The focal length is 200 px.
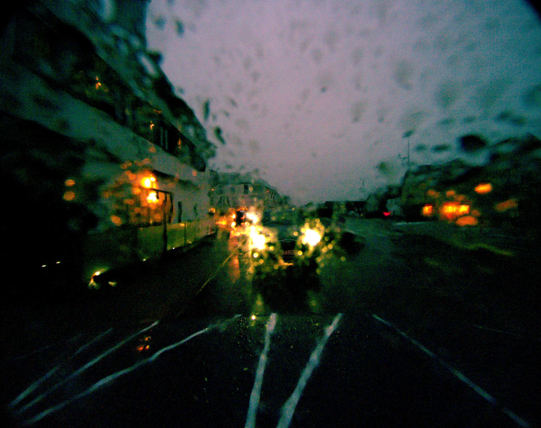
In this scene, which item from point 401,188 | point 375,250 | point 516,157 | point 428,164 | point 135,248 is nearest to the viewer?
point 135,248

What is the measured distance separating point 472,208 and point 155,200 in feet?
131

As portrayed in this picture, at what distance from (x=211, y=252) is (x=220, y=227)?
9517mm

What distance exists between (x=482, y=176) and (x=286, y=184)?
126 feet

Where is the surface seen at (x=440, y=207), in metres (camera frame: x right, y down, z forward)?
(31.29, -1.18, 35.46)

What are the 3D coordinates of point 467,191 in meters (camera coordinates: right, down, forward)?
(29.80, -3.37, 28.94)

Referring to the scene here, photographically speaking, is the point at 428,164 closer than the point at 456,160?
No

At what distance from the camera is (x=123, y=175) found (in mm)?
7322

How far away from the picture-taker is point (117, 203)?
22.8ft

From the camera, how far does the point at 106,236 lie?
21.4 feet

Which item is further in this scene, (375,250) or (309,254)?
(375,250)

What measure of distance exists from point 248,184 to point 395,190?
43.9m

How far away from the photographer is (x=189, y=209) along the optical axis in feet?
44.2

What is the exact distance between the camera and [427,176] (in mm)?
42020

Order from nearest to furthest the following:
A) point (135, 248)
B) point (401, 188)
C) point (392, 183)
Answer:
point (135, 248)
point (401, 188)
point (392, 183)

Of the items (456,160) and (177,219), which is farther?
(456,160)

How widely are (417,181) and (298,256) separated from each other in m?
51.4

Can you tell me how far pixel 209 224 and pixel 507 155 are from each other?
41528 millimetres

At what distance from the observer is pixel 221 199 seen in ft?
182

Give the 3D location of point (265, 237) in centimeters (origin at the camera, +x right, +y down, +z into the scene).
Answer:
(-12, 61, 514)

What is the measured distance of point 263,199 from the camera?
2103 inches

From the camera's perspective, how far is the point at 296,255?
474cm

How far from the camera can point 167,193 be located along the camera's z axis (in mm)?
10559
